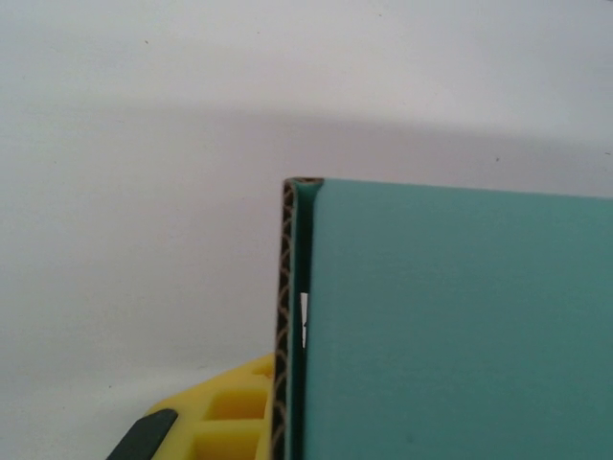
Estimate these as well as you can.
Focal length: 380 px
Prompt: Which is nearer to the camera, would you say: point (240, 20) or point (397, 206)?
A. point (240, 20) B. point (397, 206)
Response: B

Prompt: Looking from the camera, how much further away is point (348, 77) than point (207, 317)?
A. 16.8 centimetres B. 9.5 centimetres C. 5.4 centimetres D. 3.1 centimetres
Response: B

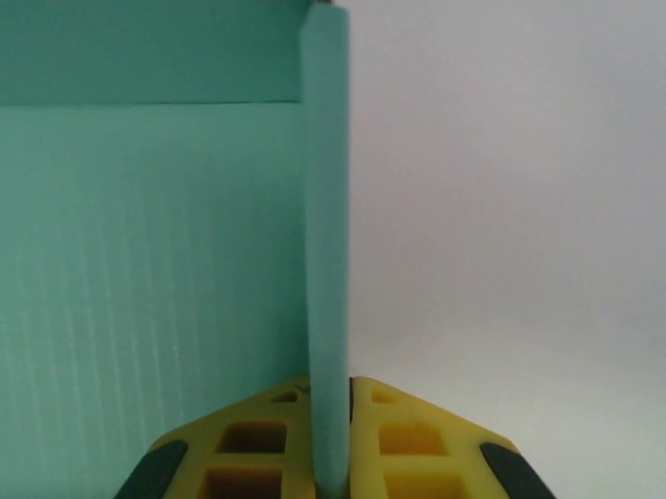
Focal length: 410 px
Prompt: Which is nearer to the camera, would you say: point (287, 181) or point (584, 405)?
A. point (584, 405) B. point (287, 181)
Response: B

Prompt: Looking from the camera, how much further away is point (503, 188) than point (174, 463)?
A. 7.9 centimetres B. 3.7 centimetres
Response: A

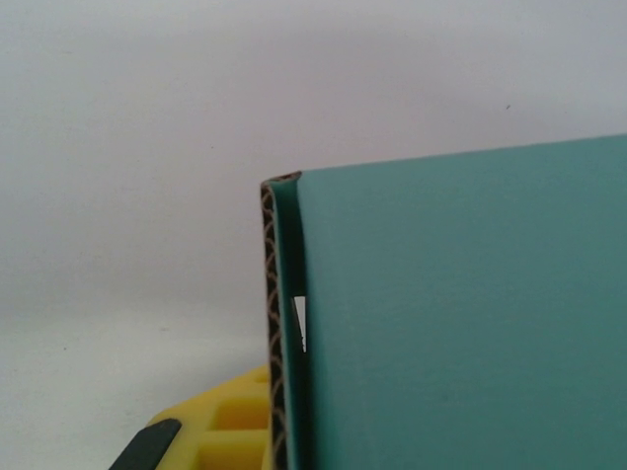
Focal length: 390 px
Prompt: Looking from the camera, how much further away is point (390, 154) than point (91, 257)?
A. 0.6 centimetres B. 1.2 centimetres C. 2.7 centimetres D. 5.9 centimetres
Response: D

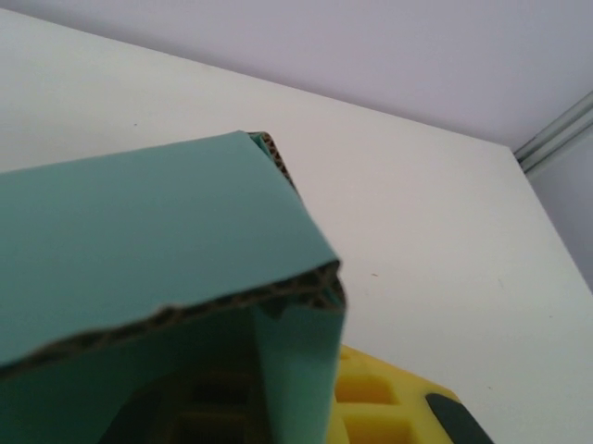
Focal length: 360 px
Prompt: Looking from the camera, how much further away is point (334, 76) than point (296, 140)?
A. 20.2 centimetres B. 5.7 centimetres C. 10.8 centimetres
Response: B

